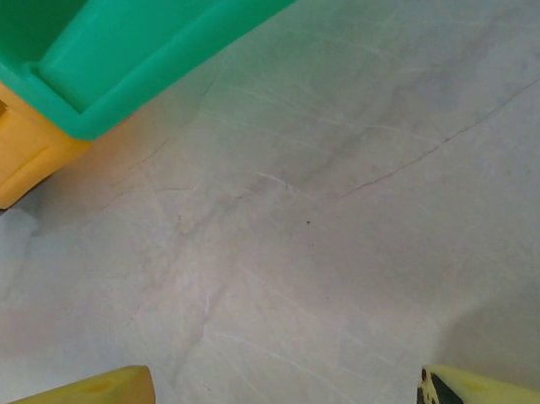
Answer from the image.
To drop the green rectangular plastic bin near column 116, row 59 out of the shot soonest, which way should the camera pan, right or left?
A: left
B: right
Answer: B: right
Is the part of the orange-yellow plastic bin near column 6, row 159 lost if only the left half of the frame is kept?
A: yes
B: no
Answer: B: no
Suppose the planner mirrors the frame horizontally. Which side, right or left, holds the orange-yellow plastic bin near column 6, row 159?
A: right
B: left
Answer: A: right
